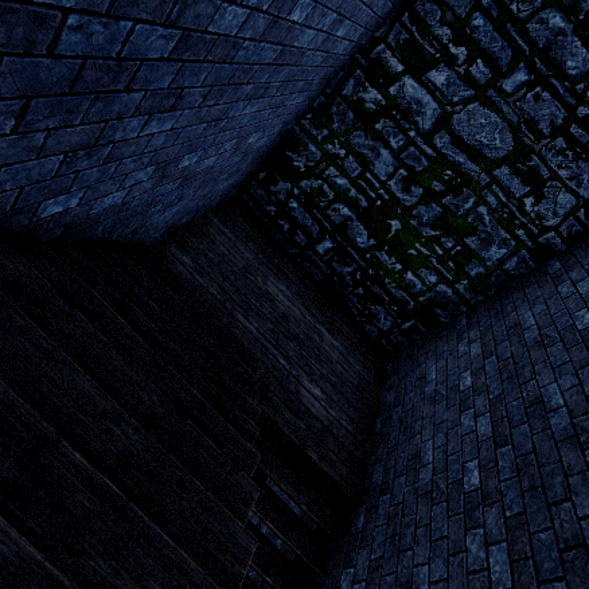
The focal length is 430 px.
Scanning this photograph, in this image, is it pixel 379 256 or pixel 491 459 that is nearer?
pixel 491 459

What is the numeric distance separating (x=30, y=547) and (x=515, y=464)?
4072mm

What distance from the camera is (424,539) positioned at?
4190 millimetres

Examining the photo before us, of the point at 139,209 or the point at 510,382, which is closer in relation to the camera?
the point at 139,209

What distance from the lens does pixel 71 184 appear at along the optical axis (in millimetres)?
2386

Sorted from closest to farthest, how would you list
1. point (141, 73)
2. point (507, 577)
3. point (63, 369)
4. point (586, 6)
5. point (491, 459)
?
point (63, 369)
point (141, 73)
point (507, 577)
point (491, 459)
point (586, 6)

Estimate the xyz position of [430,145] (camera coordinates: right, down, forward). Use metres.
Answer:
(1.93, -2.13, 6.08)

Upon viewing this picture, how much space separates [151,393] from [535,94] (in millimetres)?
5862

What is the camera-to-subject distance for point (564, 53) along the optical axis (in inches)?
204

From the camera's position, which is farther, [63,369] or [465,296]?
[465,296]

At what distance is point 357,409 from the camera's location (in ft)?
20.8

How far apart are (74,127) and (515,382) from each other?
4853 mm

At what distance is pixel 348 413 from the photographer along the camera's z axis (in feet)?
20.2

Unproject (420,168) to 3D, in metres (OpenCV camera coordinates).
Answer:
(1.83, -1.86, 6.26)

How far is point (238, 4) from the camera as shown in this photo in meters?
2.21

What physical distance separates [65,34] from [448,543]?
453 cm

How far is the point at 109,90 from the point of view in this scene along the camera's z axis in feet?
6.30

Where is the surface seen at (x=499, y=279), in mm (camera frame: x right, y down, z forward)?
(3107, -257, 6654)

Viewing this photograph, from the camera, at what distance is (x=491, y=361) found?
5507 millimetres

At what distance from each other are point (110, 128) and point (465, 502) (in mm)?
4260

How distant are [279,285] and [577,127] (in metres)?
4.52

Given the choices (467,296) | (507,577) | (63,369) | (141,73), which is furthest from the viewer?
(467,296)

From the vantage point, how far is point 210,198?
5.94 meters
